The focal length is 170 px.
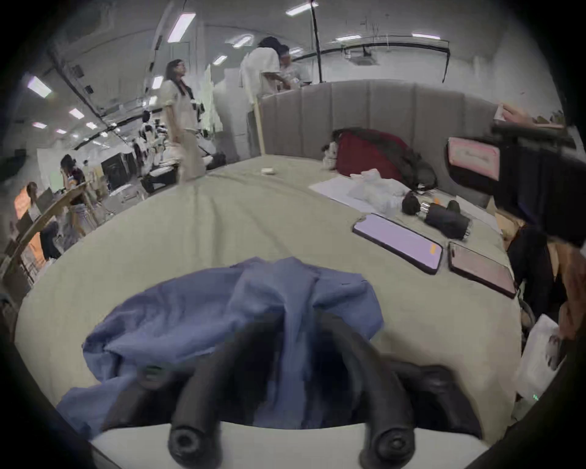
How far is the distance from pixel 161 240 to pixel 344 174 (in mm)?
562

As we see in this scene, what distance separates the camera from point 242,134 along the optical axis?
2512 millimetres

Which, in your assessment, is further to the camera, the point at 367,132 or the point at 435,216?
the point at 367,132

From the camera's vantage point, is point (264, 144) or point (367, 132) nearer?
point (367, 132)

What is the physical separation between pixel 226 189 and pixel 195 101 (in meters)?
2.51

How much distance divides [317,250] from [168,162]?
3919 mm

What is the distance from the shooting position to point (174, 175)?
264.0 centimetres

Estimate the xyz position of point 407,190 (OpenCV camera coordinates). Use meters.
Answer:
(0.307, -0.118, 0.394)

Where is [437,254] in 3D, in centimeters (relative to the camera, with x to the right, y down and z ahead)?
(23.1, 3.2, 21.5)

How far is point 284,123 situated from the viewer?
75.1 cm

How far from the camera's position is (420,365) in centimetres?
10.5

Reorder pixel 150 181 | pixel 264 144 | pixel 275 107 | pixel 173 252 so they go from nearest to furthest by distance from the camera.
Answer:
pixel 173 252, pixel 275 107, pixel 264 144, pixel 150 181

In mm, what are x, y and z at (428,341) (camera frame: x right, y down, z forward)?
(141, 111, 122)

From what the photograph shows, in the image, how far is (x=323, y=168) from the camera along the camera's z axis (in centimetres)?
60.9

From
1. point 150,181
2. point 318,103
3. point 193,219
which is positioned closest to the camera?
point 193,219

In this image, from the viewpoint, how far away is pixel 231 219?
0.35 m

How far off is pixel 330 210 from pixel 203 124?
2.88m

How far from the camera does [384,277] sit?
0.660 ft

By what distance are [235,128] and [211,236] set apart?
2.83 metres

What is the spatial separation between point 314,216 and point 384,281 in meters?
0.18

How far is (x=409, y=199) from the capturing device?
32.6 cm

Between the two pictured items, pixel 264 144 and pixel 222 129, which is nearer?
pixel 264 144

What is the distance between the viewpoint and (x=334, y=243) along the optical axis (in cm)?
26.3
